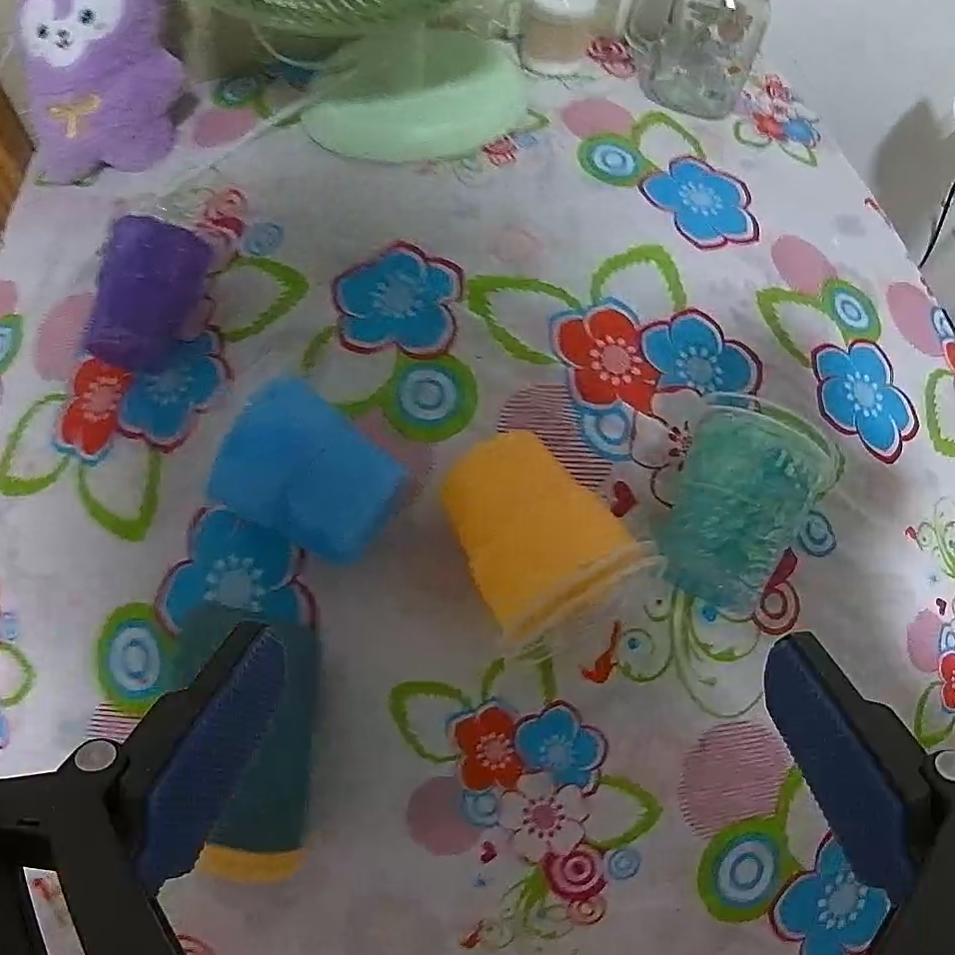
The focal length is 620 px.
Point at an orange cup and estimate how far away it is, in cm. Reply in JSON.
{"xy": [537, 544], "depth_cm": 22.6}
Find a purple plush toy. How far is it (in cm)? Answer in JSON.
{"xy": [96, 40], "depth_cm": 27.1}
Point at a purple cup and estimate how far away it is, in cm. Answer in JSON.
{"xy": [146, 290], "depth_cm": 27.1}
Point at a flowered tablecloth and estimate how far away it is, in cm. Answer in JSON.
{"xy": [715, 789], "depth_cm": 25.1}
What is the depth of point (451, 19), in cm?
43.4
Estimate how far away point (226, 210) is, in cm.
35.8
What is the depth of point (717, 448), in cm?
25.6
